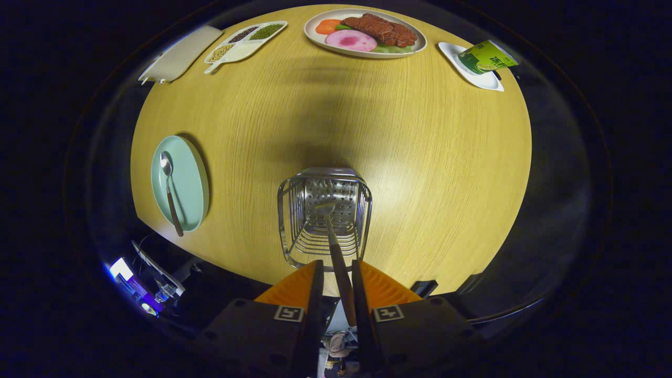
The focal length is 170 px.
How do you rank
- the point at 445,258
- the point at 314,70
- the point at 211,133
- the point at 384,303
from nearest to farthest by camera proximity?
the point at 384,303 < the point at 314,70 < the point at 211,133 < the point at 445,258

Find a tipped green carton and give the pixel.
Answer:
[483,60]

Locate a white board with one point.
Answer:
[181, 52]

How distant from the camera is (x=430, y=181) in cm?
22.0

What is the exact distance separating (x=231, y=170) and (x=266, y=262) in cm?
19.6

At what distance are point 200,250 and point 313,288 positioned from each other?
14.95 inches

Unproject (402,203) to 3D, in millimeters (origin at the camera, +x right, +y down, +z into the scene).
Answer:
(89, 13, 232)

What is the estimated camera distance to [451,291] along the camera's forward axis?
307 mm

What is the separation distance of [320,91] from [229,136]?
156mm

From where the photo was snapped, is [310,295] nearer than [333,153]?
Yes

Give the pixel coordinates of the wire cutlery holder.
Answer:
(294, 210)

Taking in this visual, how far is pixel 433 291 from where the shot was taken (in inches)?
11.89

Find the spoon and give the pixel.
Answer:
(169, 189)

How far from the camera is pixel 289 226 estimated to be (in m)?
0.247

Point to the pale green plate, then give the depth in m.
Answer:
(194, 184), 0.227 m

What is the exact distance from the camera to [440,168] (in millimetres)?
213

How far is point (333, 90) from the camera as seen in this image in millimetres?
189

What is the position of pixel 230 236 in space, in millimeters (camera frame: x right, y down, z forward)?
(-204, 86, 265)

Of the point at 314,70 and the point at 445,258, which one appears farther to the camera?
the point at 445,258

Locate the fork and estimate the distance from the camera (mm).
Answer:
(336,252), 135 mm

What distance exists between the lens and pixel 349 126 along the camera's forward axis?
20.4 cm

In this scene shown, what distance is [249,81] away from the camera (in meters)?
0.184

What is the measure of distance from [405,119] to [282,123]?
0.166m
